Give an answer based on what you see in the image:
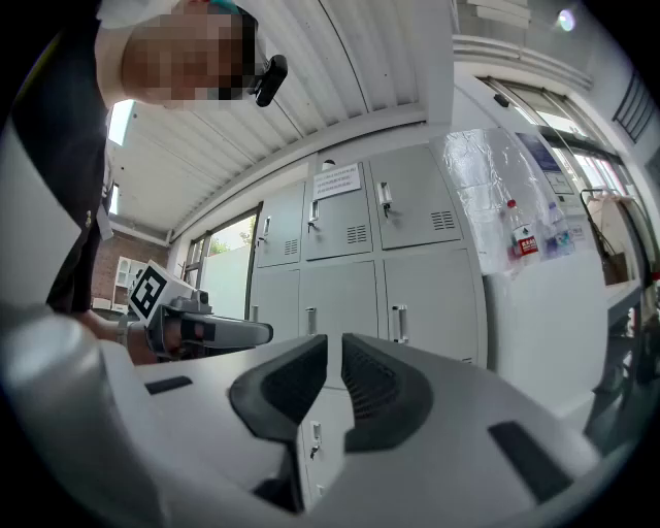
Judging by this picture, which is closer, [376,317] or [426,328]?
[426,328]

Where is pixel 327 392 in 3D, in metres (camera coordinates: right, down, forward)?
(-0.016, 0.442, 0.431)

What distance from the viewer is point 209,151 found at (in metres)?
1.427

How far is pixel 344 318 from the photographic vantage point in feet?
1.587

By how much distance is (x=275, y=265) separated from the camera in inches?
26.44

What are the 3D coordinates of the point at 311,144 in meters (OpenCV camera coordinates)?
(-0.216, -1.232, 1.426)

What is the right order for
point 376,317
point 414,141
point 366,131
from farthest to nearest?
point 366,131
point 414,141
point 376,317

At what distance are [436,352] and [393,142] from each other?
5.177 ft

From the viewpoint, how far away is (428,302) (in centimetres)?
39.6

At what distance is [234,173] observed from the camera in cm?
188.9

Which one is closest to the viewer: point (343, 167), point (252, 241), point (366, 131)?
point (343, 167)

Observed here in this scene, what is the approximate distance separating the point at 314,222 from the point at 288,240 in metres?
0.146

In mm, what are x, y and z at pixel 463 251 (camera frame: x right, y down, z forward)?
(394, -29, 386)

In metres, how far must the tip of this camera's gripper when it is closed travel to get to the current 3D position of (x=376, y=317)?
0.390

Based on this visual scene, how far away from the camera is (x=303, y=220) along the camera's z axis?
66.8cm

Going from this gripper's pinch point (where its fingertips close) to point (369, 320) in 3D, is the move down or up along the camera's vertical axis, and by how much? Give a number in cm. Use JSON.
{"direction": "down", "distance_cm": 13.0}

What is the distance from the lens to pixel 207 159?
5.038 feet

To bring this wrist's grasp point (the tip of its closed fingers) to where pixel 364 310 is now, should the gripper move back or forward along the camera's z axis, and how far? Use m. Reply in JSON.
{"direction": "forward", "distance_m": 0.361}

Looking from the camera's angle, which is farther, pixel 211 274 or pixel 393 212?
pixel 211 274

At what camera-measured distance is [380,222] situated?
0.517 metres

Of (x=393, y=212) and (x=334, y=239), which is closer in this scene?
(x=393, y=212)

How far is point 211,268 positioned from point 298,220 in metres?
2.783

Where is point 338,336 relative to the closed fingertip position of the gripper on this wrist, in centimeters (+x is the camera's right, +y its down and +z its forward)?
(2.8, 19.3, 36.7)

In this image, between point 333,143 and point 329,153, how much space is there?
0.388 feet

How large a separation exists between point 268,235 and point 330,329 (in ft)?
1.752

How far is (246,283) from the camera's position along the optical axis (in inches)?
77.25

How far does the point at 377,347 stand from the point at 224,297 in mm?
2746
